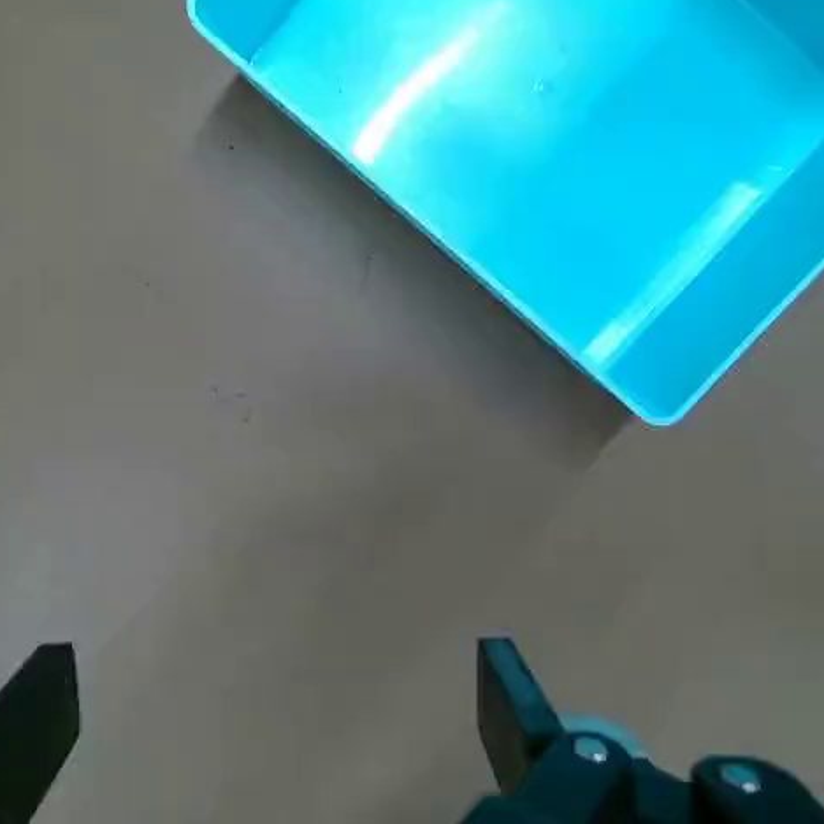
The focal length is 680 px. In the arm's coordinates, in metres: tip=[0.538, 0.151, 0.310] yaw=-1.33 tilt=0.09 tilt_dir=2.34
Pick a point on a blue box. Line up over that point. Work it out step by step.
Blue box: pixel (584, 174)
Spot straight below the gripper: (343, 413)
Offset right in the image ≈ 0.151 m
Offset up in the image ≈ 0.151 m
Image right, in the arm's axes = (cos(yaw), sin(yaw)) = (cos(-1.33), sin(-1.33)) = (0.238, -0.971)
Image up, in the arm's axes = (-sin(yaw), cos(yaw)) = (0.971, 0.238)
Move = offset right × image right + offset up × image up = 0.151 × (0.238, -0.971) + 0.151 × (0.971, 0.238) = (0.183, -0.111) m
Goal = tip + move = (0.538, 0.151) + (0.183, -0.111) = (0.721, 0.040) m
Distance to move = √(0.183² + (-0.111)²) = 0.214 m
Lined up before moving (within 0.02 m)? 0.214 ≥ 0.02, so no
